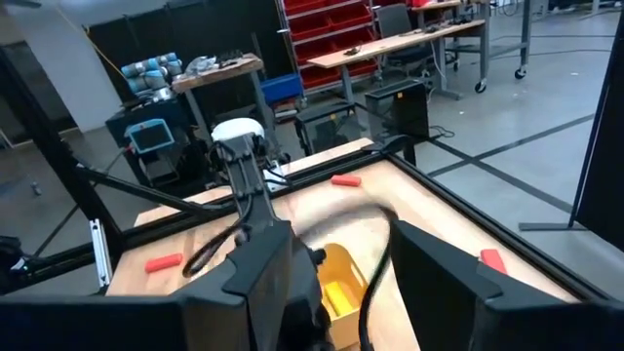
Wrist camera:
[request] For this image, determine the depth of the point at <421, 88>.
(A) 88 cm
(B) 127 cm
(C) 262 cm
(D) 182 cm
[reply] C
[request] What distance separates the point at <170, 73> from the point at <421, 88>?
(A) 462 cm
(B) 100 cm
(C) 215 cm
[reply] C
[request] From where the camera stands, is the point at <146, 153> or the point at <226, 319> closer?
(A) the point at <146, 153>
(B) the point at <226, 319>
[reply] B
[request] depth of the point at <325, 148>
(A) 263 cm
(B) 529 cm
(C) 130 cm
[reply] A
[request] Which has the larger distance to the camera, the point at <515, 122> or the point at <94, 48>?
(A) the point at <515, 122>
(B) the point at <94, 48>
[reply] B
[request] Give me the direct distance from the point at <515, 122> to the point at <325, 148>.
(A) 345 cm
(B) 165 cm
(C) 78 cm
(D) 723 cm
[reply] B
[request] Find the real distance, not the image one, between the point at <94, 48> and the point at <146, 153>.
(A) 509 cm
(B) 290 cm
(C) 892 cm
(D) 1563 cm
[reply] B
